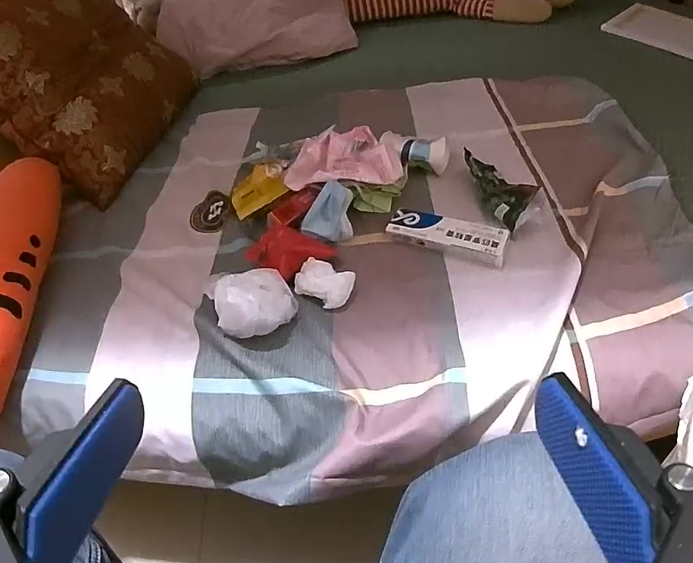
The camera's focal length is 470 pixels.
what depth is the smaller white wad near (324, 283) at
a: 27.2cm
b: 47.9cm
c: 15.4cm
d: 84.3cm
-> b
what depth is the spot at pixel (136, 351) at
a: 31.8cm
b: 47.5cm
-> b
what depth is the pink pillow near (257, 2) at
a: 97.1cm
b: 189.2cm
-> a
what depth is the spot at pixel (691, 227) at
a: 75.6cm
b: 47.1cm
-> b
